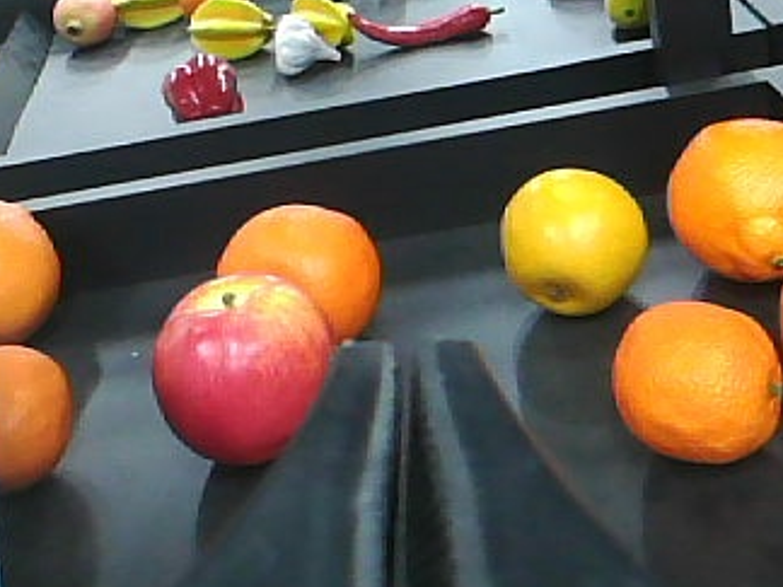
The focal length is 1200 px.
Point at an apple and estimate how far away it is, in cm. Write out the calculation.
Location: (242, 349)
Edges: (196, 449), (281, 279)
Size in pixels = √((281 - 196)² + (449 - 279)²) = 190 px
Physical size ≈ 9.5 cm
Depth = focal length · physical size / size in pixels = 1200 · 9.5 / 190 = 60.0 cm
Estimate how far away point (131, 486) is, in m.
0.632
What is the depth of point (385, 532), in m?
0.087
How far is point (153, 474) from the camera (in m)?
0.638
